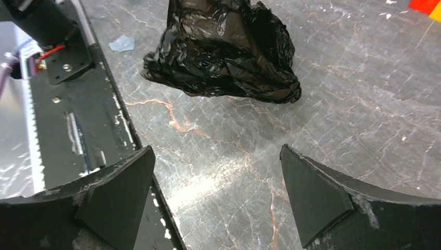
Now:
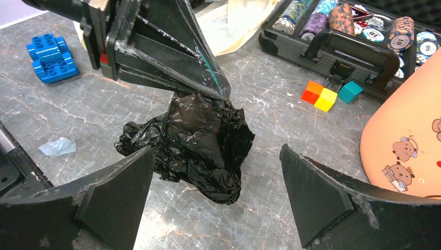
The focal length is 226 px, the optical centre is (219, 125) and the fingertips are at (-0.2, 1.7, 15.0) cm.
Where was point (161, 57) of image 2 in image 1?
out of view
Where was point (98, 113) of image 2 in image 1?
[158, 19]
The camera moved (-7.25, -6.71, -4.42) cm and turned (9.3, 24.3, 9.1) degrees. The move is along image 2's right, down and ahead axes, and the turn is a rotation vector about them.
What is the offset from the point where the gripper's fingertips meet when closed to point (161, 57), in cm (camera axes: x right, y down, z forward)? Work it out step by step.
Match in image 1: out of view, so can't triangulate
Depth by eye ~ 14.5 cm
Right of the camera = (x - centre x) * depth / focal length = (161 - 219) * 14.5 / 226 = -3.7 cm
Down from the camera = (y - centre y) * depth / focal length = (57 - 125) * 14.5 / 226 = -4.4 cm
Offset = (right, down, depth) - fingertips = (-3.7, -4.4, 14.5) - (-0.2, 1.7, 15.0) = (-3.5, -6.1, -0.5) cm
Is that point where the fingertips would close? no
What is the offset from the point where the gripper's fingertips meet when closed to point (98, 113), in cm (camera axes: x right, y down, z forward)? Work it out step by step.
Match in image 1: (158, 19)
Lens distortion: small
Corrected for the turn = (158, 19) rotated by (-9.3, -24.3, -9.1) degrees = (25, 62)
Shift in x = 25 - 98 = -73 px
Pixels from centre = 25 - 219 = -194 px
Depth = (focal length * move right - pixels from centre * move ahead) / shift = (226 * (-7.25) - (-194) * (-4.42)) / (-73) = (-1638.5 - 857.48) / (-73) = -2495.98 / (-73) = 34.2 cm
Right of the camera ~ -18.6 cm
Down from the camera ~ -1.8 cm
Offset = (right, down, depth) - fingertips = (-18.6, -1.8, 34.2) - (-0.2, 1.7, 15.0) = (-18.4, -3.5, 19.2) cm
Is that point where the fingertips would close? no
